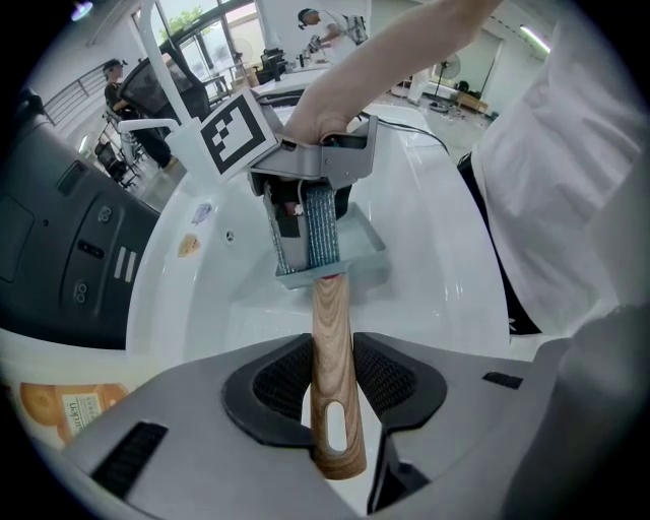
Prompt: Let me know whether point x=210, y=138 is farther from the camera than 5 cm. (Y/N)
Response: Y.

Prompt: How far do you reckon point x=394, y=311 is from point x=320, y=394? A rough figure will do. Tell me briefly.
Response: Just about 11 cm.

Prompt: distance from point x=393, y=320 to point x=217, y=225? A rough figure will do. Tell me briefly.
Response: Close to 26 cm.

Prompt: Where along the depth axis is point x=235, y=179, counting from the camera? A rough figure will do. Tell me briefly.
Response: Somewhere near 22 cm.

